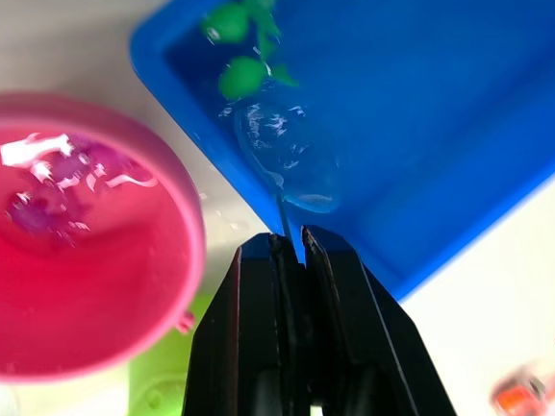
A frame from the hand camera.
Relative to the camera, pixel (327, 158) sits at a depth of 0.21 metres.
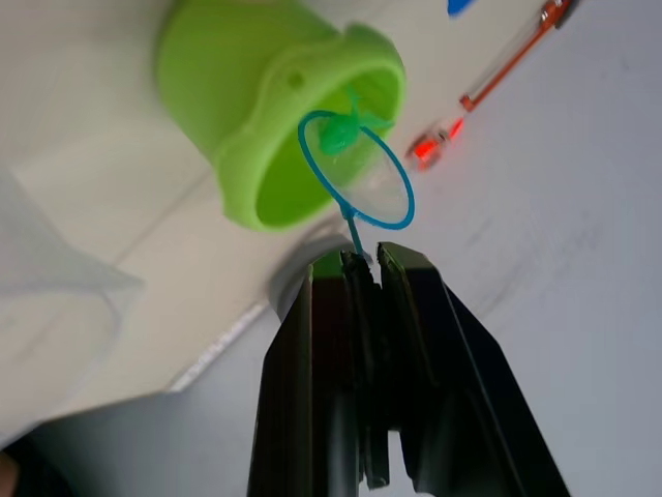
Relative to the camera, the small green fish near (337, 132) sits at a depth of 0.18 metres.
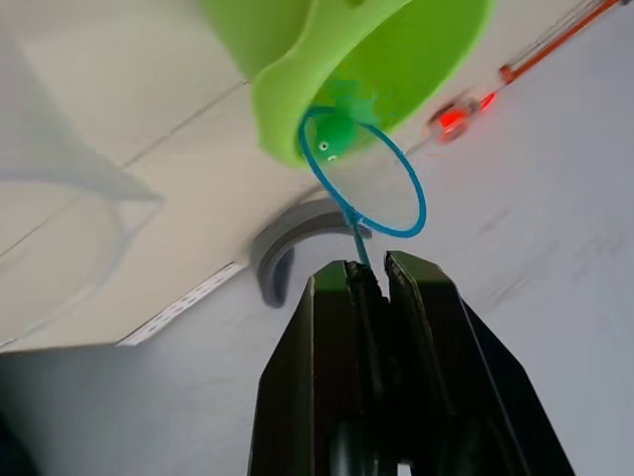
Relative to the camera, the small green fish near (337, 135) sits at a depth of 0.18 metres.
